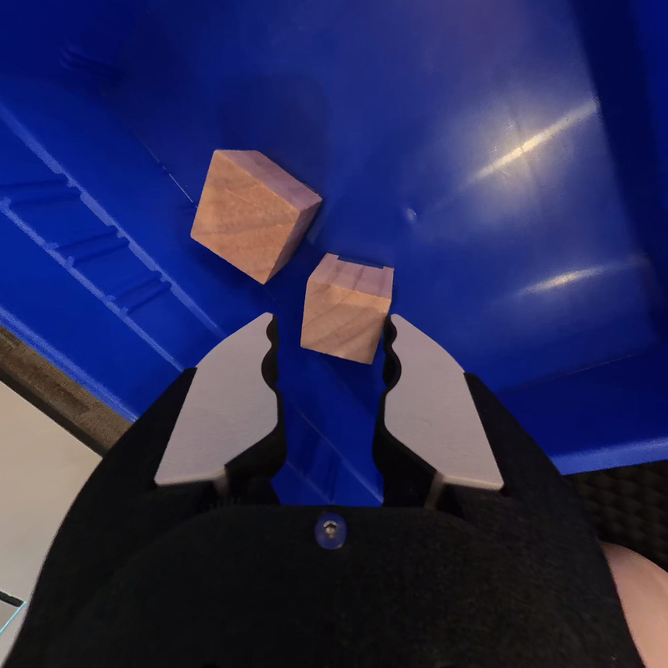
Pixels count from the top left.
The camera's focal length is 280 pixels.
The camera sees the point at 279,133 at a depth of 0.132 m.
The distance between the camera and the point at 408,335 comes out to 0.111 m.
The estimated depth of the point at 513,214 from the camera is 0.131 m.
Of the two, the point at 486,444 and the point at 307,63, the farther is the point at 307,63.
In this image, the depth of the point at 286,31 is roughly 0.112 m.
